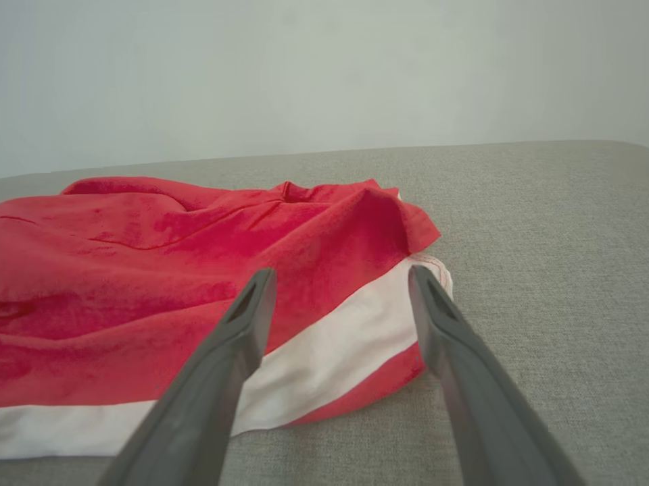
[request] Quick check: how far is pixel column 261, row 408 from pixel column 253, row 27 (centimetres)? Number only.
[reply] 59.9
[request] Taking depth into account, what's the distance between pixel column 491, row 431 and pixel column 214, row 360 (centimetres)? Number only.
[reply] 6.0
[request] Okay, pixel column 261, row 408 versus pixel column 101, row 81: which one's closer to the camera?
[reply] pixel column 261, row 408
